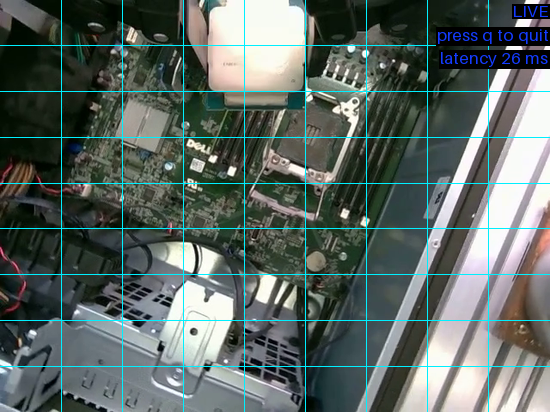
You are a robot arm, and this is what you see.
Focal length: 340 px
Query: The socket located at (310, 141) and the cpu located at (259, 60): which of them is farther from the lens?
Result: the socket
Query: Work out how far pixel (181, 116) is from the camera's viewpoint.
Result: 0.342m
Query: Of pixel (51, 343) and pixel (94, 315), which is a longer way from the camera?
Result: pixel (94, 315)
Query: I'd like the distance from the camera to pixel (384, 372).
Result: 0.190m
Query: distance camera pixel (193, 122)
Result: 0.342m
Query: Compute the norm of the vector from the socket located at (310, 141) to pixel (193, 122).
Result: 0.119m
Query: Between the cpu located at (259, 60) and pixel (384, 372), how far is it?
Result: 0.177m
